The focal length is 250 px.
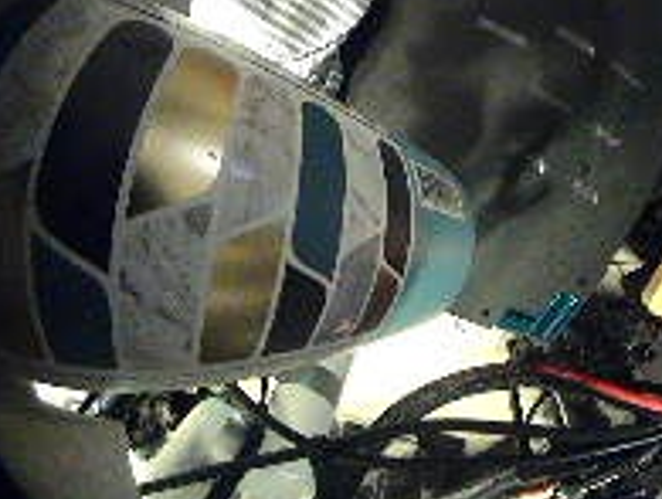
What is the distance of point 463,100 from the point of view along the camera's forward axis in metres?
0.20

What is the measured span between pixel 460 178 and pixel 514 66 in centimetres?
13.0

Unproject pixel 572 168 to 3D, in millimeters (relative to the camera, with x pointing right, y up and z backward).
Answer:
(244, 75, -175)

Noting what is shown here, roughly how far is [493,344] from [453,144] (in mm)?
1434

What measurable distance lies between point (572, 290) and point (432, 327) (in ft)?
3.85

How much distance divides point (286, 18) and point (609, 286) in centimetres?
162.8

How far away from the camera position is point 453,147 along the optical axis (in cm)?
22.0

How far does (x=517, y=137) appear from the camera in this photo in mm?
189

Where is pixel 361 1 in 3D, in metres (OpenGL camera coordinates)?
(0.015, 0.215, -0.157)

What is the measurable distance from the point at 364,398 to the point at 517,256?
1811 mm

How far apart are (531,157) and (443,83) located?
0.12 m

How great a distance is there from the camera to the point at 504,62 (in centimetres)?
16.2

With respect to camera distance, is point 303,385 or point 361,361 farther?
point 361,361

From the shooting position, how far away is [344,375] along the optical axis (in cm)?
38.4

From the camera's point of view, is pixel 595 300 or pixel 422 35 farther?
pixel 595 300

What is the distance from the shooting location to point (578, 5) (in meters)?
0.09

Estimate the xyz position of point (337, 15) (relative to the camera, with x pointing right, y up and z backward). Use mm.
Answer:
(-5, 204, -167)

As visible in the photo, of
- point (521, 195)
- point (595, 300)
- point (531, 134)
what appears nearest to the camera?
point (531, 134)

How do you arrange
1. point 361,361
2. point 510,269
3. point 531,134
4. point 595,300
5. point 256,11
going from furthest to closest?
point 361,361 → point 595,300 → point 510,269 → point 531,134 → point 256,11

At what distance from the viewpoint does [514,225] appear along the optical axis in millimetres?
228

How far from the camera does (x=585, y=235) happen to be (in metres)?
0.20

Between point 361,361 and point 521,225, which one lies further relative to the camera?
point 361,361

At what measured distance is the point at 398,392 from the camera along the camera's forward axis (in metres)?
1.56
